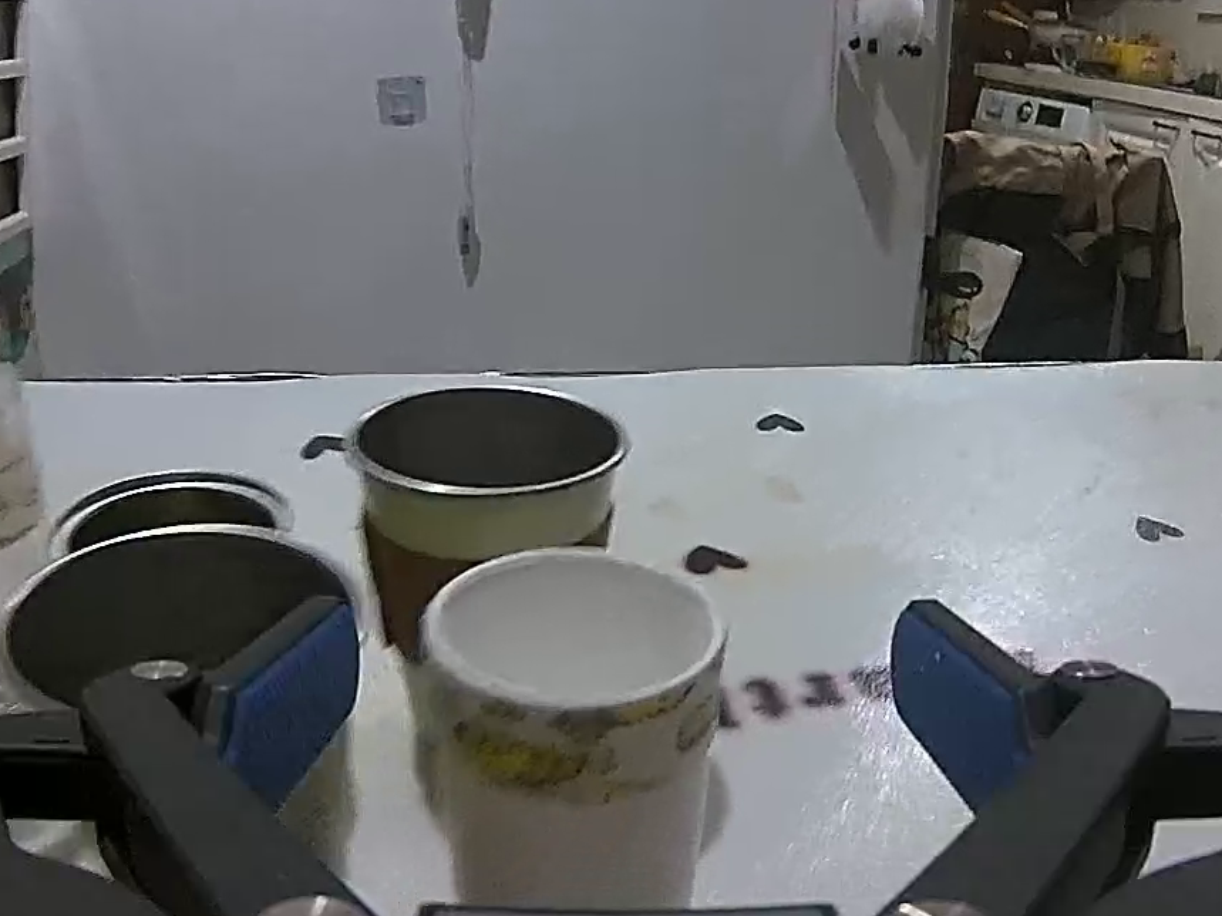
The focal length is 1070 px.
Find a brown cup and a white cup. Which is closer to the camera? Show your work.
Brown cup: at (473, 509), depth ≈ 27.6 cm
White cup: at (568, 670), depth ≈ 20.4 cm
Depths: 20.4 < 27.6
Closer: white cup
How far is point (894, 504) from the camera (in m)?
0.51
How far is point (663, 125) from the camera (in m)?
1.22
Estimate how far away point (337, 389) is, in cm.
62.3
